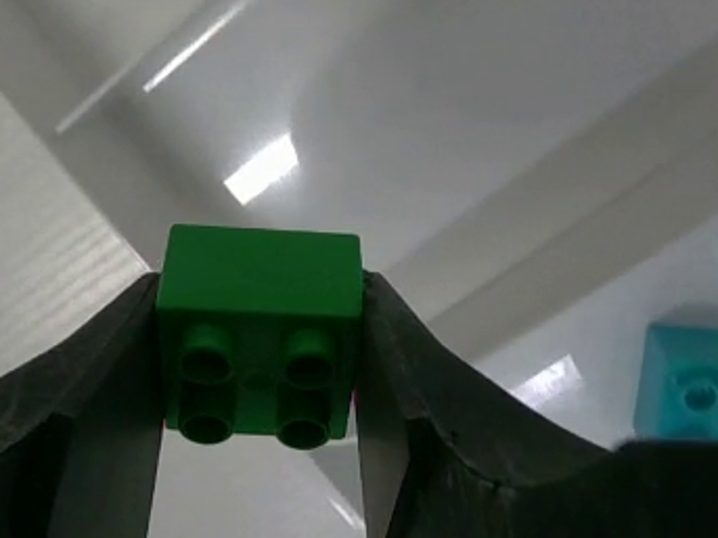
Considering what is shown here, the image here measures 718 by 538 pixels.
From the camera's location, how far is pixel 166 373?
13.1cm

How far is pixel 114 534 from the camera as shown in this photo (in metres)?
0.102

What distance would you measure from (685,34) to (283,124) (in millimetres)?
100

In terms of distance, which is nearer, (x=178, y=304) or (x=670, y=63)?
(x=178, y=304)

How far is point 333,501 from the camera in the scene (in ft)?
0.840

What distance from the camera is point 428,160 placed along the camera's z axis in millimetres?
212

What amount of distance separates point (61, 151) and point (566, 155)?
123 millimetres

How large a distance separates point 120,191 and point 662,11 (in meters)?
0.137

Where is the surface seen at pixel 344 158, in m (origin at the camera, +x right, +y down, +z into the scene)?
(-0.004, -0.029, 0.214)

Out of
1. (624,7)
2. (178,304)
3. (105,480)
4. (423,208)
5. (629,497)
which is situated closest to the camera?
(629,497)

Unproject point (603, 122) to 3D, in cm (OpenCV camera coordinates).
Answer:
(6.0, -3.6, 20.5)

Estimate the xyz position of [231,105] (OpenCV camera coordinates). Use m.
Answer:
(-0.033, -0.043, 0.211)

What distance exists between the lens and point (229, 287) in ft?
0.414

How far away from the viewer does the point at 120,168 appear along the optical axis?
20.3cm

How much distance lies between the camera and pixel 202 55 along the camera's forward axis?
0.678 ft

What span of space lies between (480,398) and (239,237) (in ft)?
0.183

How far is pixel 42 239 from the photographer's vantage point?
0.765ft

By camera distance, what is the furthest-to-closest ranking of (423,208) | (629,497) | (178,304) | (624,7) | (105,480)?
(423,208), (624,7), (178,304), (105,480), (629,497)

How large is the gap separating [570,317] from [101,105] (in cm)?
13.4

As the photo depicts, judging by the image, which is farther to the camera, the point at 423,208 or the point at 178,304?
the point at 423,208

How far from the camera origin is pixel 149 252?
194 mm

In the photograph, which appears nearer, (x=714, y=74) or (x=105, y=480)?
(x=105, y=480)
